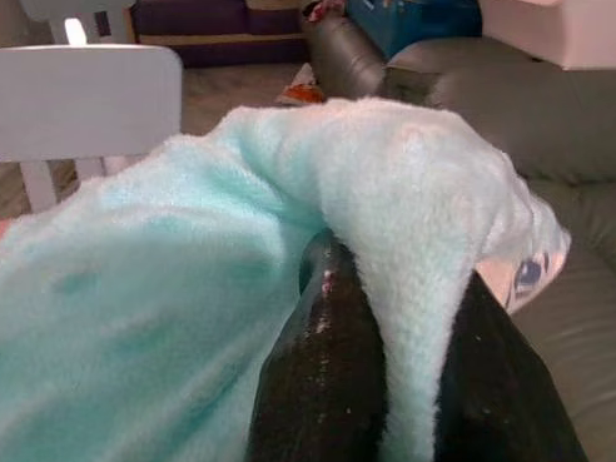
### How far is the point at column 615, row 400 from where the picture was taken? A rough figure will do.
57 cm

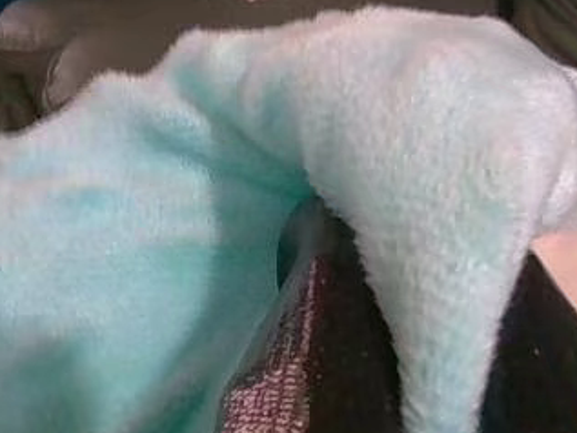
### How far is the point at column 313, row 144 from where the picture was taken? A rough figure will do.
9 cm

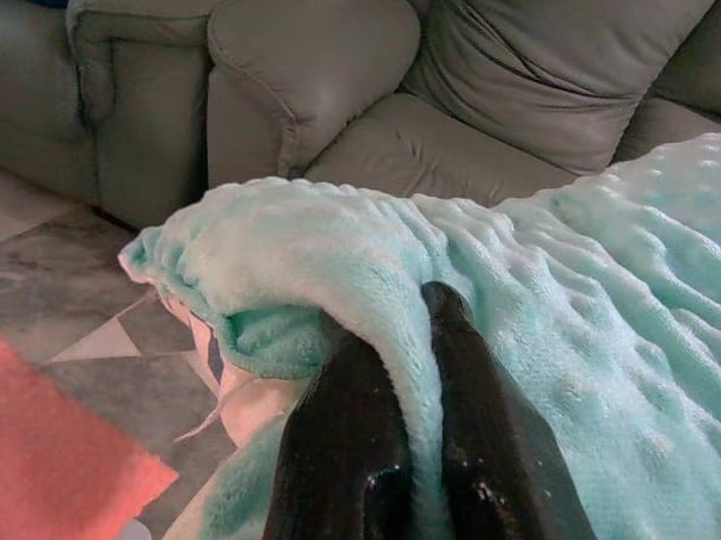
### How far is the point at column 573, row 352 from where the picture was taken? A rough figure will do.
10 cm

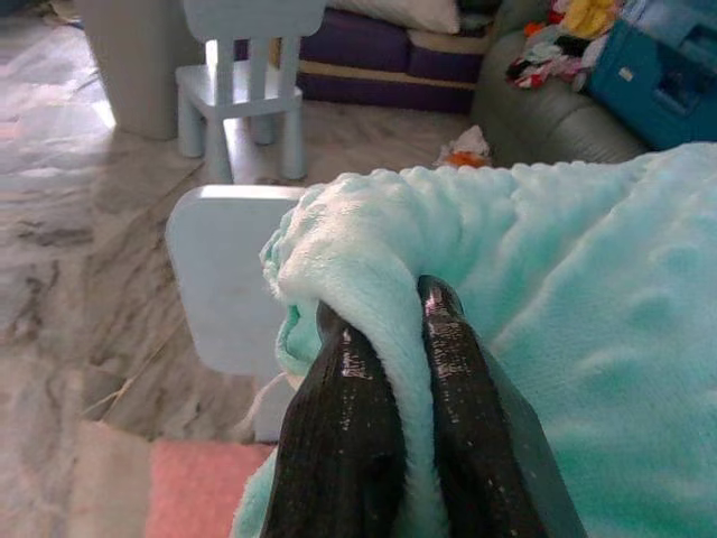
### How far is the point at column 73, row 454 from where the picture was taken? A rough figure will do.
83 cm

